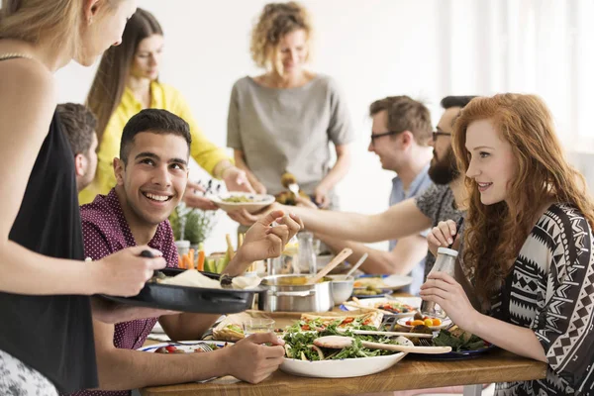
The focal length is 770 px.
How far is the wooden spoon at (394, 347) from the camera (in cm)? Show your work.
Edges: (313, 340), (451, 348)
Actual span across the view ≈ 31.9 cm
Span in pixels = √((451 − 313)² + (348 − 340)²) = 138 px
Depth = focal length × actual span ÷ span in pixels = 770 × 31.9 ÷ 138 = 178.0 cm
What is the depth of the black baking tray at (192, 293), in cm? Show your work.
Edges: (99, 295), (242, 311)
Actual span across the view ≈ 25.7 cm
Span in pixels = √((242 − 99)² + (311 − 295)²) = 144 px
Depth = focal length × actual span ÷ span in pixels = 770 × 25.7 ÷ 144 = 137.4 cm
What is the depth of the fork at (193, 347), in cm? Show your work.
Edges: (172, 348), (217, 347)
Actual span across the view ≈ 11.6 cm
Span in pixels = √((217 − 172)² + (348 − 347)²) = 45 px
Depth = focal length × actual span ÷ span in pixels = 770 × 11.6 ÷ 45 = 198.5 cm
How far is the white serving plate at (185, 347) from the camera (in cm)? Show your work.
Edges: (139, 348), (233, 344)
Actual span across the view ≈ 24.5 cm
Span in pixels = √((233 − 139)² + (348 − 344)²) = 94 px
Depth = focal length × actual span ÷ span in pixels = 770 × 24.5 ÷ 94 = 200.7 cm
